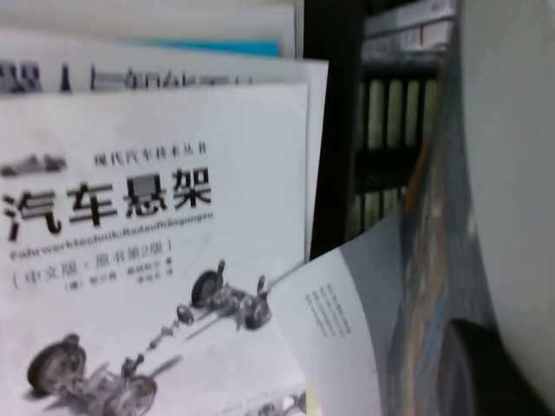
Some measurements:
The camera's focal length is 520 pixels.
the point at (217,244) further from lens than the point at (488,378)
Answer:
yes
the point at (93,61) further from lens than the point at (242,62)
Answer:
no
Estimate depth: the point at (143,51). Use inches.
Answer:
roughly 11.0 inches
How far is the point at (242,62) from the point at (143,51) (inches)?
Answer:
roughly 2.3 inches
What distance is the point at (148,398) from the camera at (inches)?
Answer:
roughly 11.6 inches
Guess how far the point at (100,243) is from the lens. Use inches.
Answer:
roughly 10.4 inches
